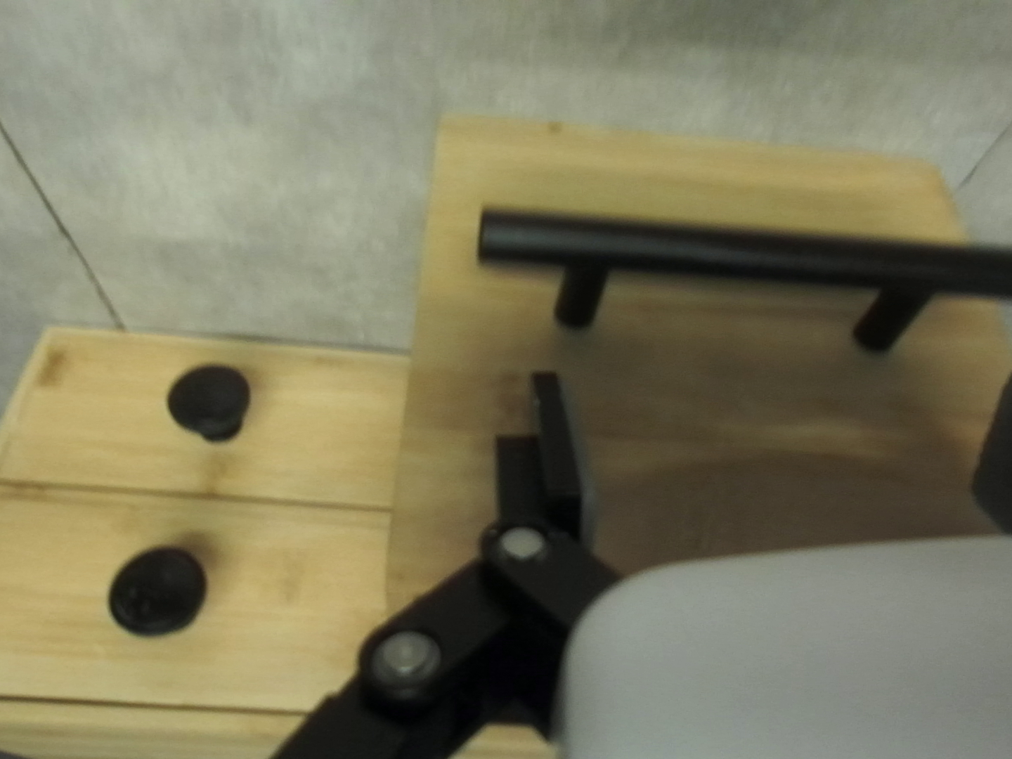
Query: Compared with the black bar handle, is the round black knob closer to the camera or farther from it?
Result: Farther.
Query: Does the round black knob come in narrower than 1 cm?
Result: No.
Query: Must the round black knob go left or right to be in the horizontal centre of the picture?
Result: Right.
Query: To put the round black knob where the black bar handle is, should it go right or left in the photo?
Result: Right.
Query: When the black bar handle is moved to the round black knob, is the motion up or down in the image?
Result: Down.
